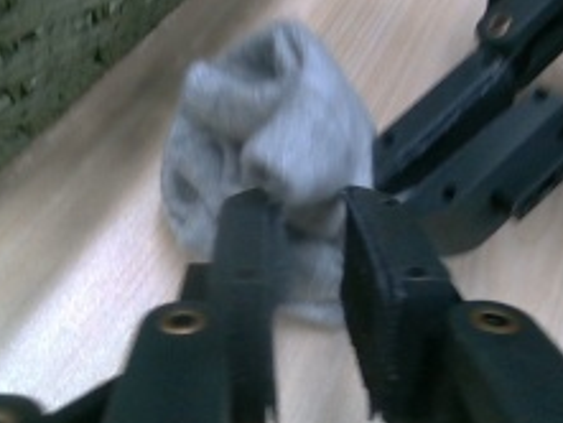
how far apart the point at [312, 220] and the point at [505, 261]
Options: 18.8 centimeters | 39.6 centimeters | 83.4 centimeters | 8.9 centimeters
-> 8.9 centimeters
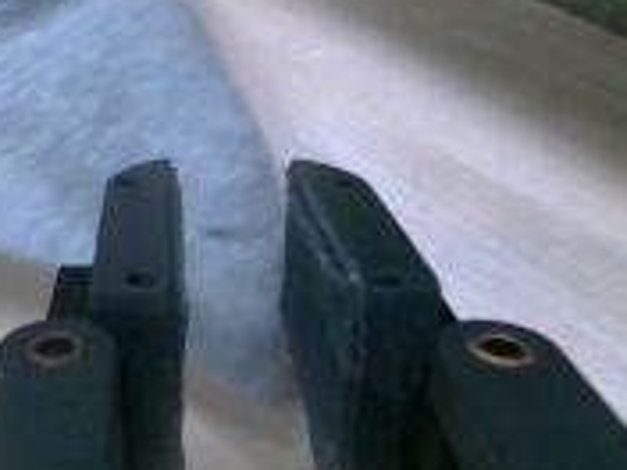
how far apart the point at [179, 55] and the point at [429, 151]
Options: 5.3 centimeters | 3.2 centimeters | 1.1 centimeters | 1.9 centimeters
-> 5.3 centimeters
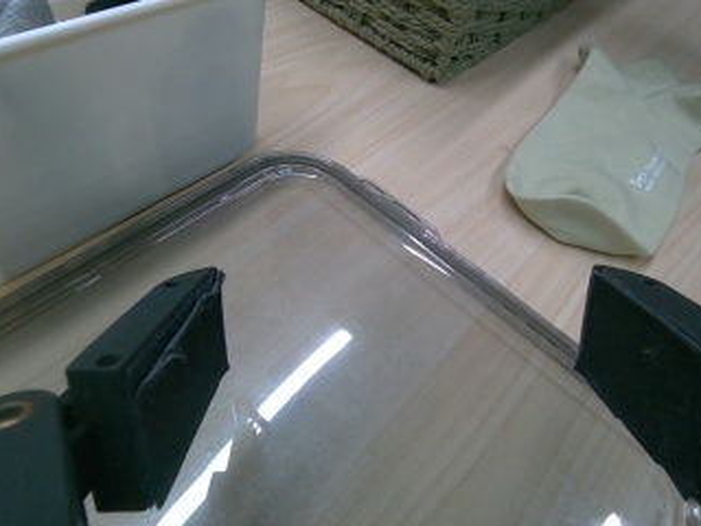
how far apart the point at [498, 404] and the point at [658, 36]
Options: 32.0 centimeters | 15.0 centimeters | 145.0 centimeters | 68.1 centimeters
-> 32.0 centimeters
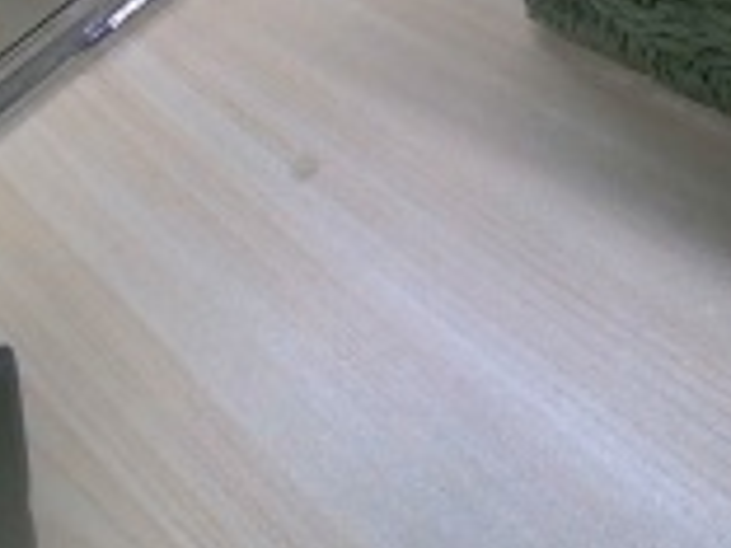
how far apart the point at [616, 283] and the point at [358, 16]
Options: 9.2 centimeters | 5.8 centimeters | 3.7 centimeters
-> 9.2 centimeters
